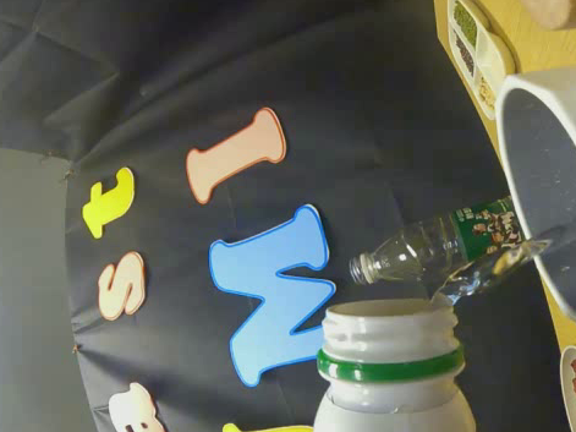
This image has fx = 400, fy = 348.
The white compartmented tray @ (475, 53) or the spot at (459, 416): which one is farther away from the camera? white compartmented tray @ (475, 53)
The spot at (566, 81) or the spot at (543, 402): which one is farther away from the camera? spot at (543, 402)
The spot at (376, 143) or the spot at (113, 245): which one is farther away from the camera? spot at (113, 245)
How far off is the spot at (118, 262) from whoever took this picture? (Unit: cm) 113.8
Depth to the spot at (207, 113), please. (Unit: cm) 107.9
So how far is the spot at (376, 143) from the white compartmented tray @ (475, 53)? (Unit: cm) 44.0
